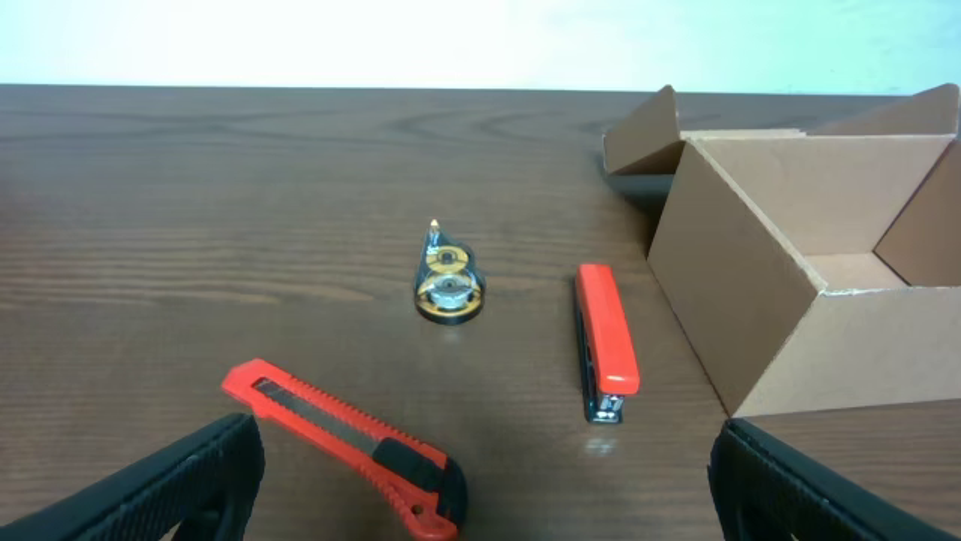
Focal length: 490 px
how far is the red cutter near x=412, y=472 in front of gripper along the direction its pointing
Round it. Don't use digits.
Nine centimetres
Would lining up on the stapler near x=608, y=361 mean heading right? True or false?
True
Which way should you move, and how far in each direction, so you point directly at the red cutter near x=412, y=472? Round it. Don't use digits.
Left by three centimetres / down by eleven centimetres
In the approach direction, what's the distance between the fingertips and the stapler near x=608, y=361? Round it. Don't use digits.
Thirteen centimetres
